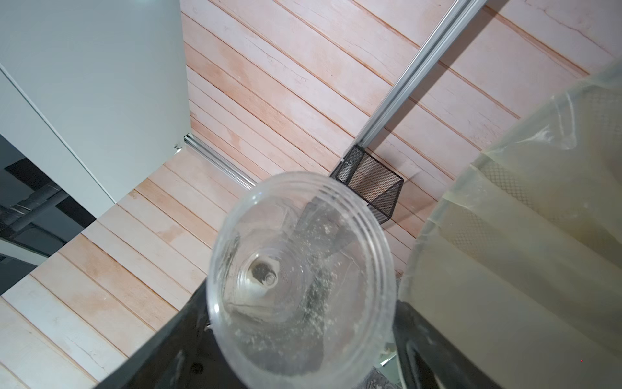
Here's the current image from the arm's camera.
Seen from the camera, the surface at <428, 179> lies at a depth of 19.2 in.
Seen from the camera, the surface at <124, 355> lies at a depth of 22.1 in.
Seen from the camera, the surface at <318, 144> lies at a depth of 23.3 in.
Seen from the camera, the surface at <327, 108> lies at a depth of 20.1 in.
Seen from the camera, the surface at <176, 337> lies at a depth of 3.0 in.
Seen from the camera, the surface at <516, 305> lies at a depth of 7.4 in.
